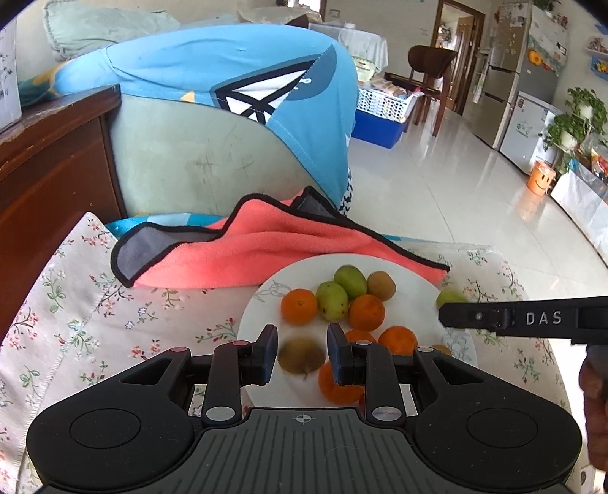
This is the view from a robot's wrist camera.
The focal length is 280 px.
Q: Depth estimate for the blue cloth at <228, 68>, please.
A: About 23.8 centimetres.
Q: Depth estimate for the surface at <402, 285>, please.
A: About 27.3 centimetres.
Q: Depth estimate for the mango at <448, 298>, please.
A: About 19.9 centimetres.
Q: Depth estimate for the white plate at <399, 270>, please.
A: About 28.4 centimetres.
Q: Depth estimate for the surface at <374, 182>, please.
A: About 121.8 centimetres.
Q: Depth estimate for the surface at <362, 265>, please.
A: About 28.3 centimetres.
